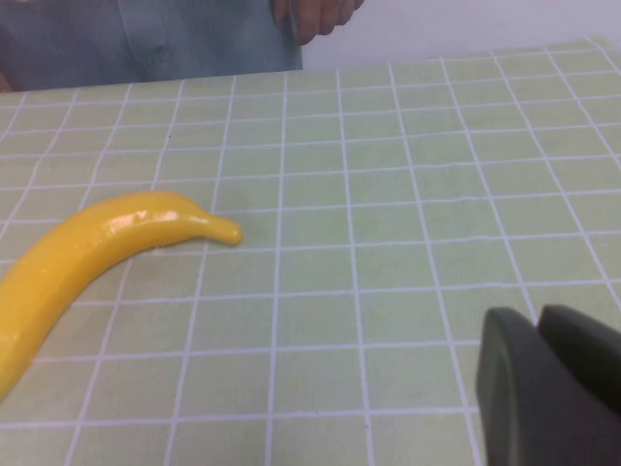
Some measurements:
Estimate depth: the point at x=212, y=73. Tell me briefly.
It's about 0.658 m away.
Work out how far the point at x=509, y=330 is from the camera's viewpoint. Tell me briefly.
0.104 m from the camera.
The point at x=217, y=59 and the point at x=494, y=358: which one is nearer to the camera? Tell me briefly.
The point at x=494, y=358 is closest.
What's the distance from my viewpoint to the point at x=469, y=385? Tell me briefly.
0.335 m from the camera.
